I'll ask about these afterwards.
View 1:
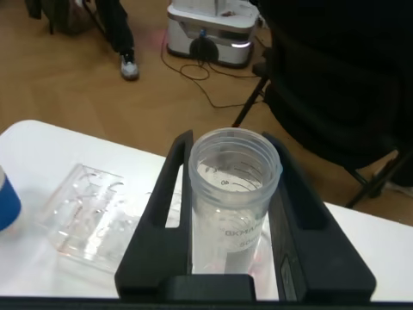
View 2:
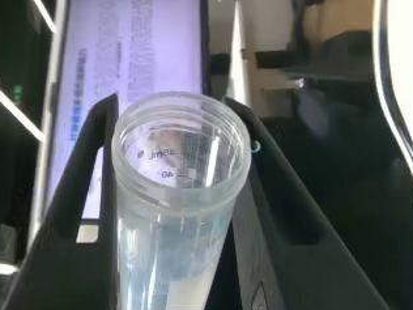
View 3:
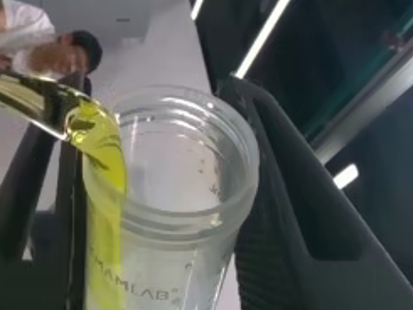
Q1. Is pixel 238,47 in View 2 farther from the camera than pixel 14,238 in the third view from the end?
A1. yes

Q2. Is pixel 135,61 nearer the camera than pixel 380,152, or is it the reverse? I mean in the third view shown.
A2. pixel 135,61

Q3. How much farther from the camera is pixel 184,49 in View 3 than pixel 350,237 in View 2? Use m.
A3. 3.33 metres

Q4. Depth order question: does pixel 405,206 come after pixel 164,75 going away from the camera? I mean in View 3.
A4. yes

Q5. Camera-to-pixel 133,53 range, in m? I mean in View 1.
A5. 1.74 metres

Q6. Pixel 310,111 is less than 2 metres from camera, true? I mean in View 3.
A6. no

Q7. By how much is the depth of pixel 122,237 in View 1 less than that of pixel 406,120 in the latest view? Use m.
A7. 4.05 metres

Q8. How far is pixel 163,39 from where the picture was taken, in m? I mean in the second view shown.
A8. 3.15 metres

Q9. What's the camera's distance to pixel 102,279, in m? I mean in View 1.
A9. 0.31 metres

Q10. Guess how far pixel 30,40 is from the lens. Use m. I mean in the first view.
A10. 1.95 metres

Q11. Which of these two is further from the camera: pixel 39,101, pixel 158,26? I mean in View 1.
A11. pixel 158,26

